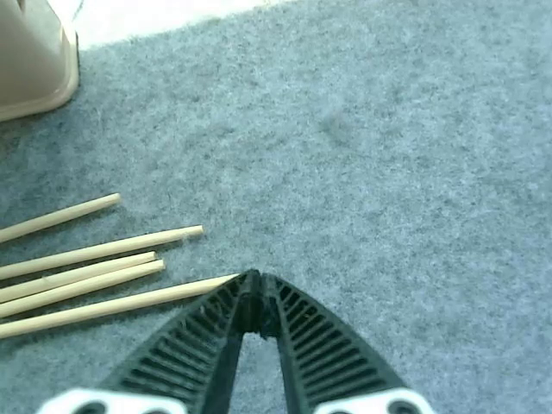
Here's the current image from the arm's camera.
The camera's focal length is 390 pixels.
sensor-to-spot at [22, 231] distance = 17.7 cm
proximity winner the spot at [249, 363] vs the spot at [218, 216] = the spot at [249, 363]
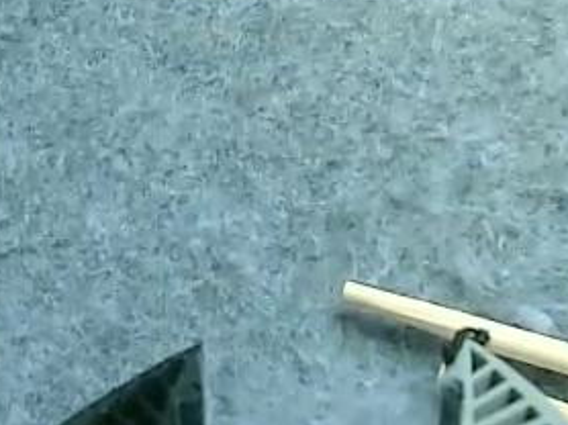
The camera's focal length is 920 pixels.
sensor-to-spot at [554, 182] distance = 18.6 cm
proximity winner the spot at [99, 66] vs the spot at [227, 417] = the spot at [227, 417]
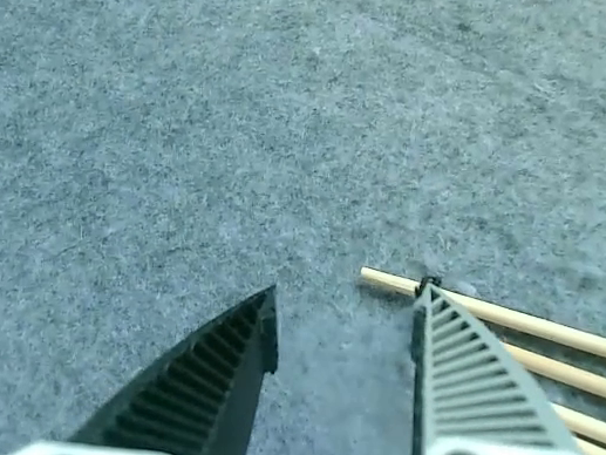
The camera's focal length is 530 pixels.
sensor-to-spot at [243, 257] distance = 19.9 cm
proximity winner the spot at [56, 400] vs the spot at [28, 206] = the spot at [56, 400]
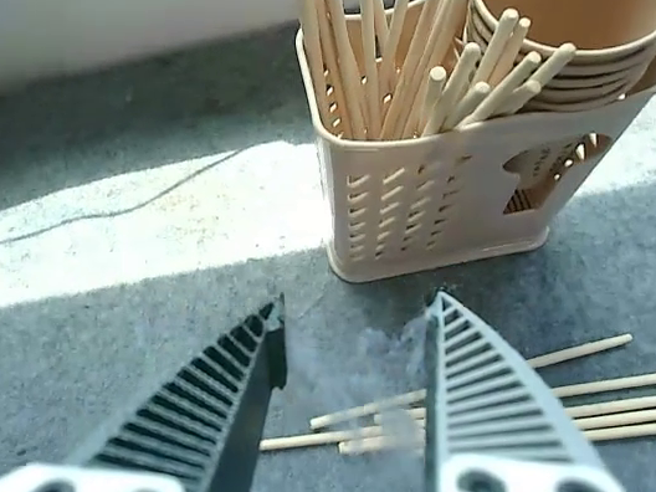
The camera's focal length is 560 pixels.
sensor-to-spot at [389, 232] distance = 30.8 cm
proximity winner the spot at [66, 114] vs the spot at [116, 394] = the spot at [116, 394]
